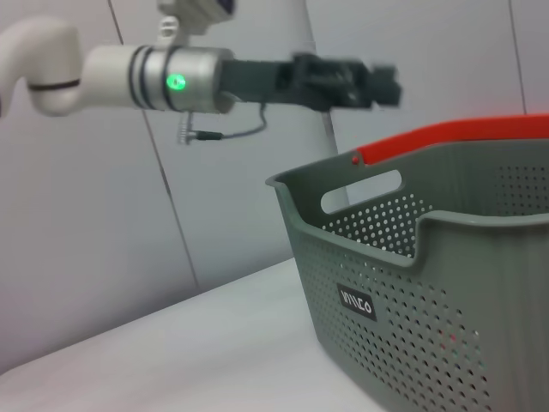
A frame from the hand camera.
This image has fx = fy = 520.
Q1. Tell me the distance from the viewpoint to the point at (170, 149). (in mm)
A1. About 840 mm.

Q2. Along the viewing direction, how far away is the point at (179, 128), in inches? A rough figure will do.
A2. About 33 in.

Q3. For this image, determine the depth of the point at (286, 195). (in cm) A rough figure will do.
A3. About 50 cm.

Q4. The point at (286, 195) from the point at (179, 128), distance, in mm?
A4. About 398 mm.

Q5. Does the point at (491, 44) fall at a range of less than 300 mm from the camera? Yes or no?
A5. No.

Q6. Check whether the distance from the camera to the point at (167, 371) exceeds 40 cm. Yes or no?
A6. Yes.

